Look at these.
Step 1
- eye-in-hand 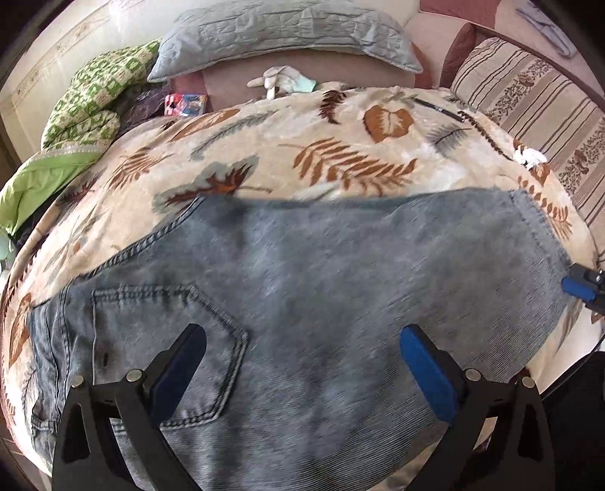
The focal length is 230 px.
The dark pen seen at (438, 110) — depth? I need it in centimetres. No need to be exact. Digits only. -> 39
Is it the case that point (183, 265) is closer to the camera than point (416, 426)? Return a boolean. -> False
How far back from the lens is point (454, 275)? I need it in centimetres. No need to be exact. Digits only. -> 15
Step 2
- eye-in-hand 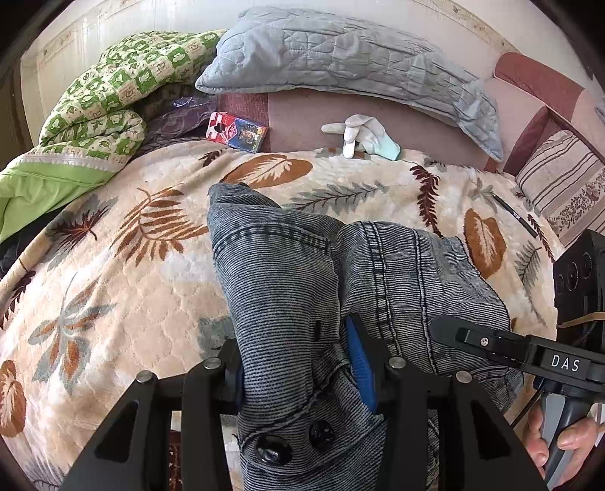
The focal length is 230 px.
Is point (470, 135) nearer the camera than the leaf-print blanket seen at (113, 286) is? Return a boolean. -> False
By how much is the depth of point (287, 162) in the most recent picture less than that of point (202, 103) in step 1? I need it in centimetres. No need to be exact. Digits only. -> 6
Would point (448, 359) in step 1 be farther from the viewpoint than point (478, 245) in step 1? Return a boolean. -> False
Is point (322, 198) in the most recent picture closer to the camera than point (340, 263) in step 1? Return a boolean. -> False
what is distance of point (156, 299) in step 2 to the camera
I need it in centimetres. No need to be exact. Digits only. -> 19
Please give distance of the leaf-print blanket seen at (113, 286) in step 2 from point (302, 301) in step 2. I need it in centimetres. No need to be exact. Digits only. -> 22
